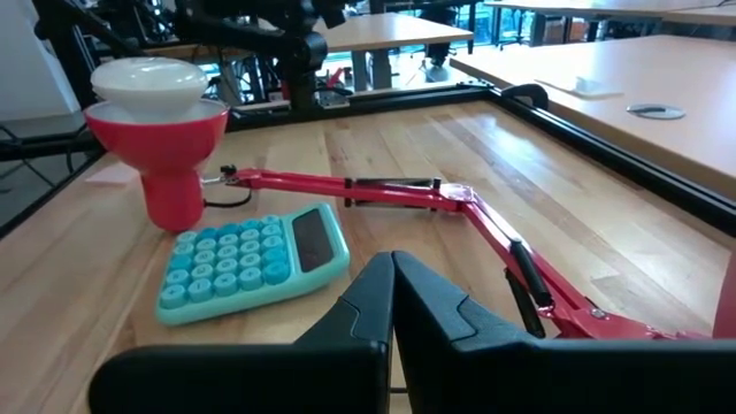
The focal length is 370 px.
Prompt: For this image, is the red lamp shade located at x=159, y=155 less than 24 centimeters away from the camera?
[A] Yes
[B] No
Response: [B] No

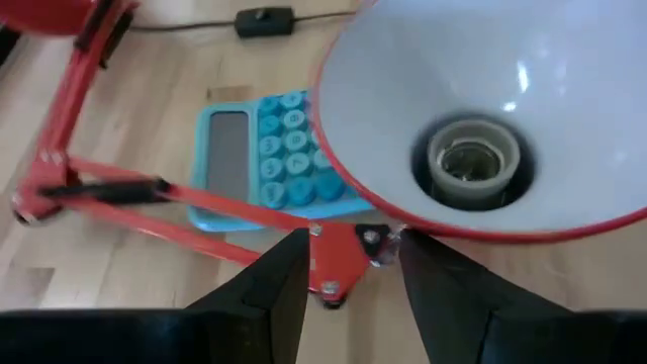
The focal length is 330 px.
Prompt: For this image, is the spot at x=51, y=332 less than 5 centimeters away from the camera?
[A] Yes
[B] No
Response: [A] Yes

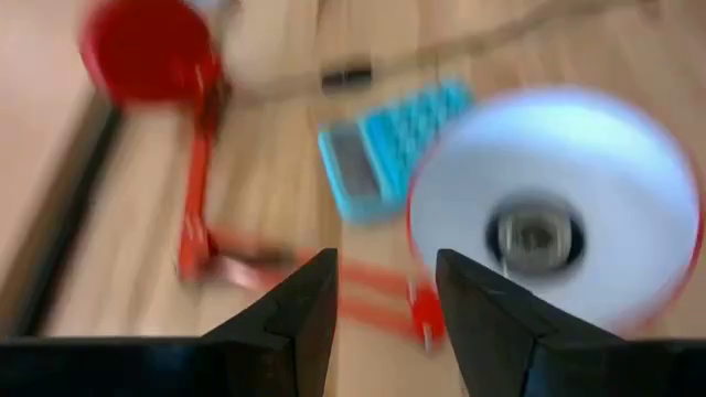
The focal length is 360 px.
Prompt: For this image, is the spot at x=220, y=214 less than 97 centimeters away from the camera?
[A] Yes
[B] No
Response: [A] Yes

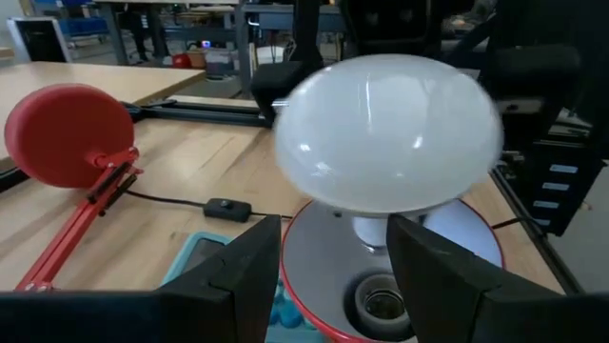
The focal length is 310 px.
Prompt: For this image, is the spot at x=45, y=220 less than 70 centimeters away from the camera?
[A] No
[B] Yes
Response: [B] Yes

